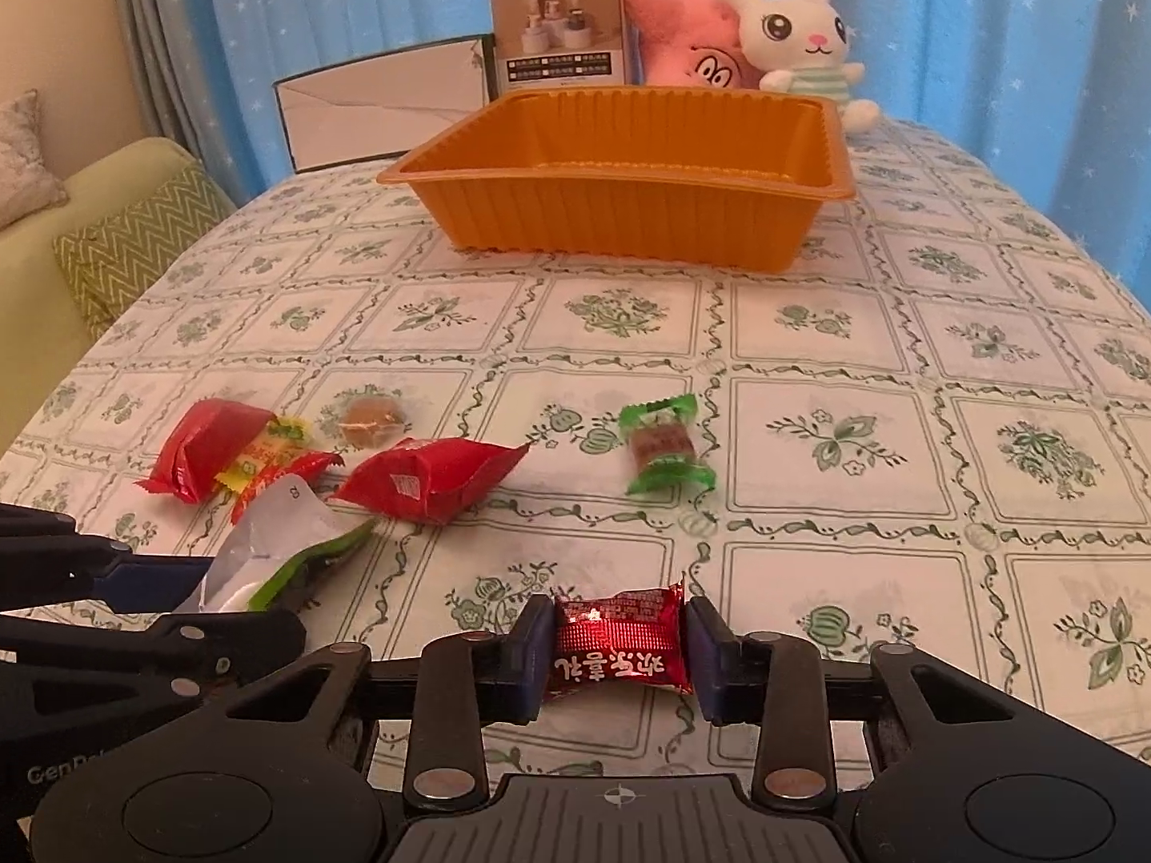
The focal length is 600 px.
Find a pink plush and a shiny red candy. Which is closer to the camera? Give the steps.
Pink plush: at (685, 34), depth ≈ 49.0 cm
Shiny red candy: at (615, 638), depth ≈ 13.3 cm
Depths: 13.3 < 49.0
Answer: shiny red candy
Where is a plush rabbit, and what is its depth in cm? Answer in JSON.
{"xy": [804, 42], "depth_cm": 44.4}
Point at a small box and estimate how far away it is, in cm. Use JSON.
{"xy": [559, 34], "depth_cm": 49.0}
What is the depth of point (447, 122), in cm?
55.1
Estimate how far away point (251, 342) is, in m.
0.318
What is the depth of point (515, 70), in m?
0.523
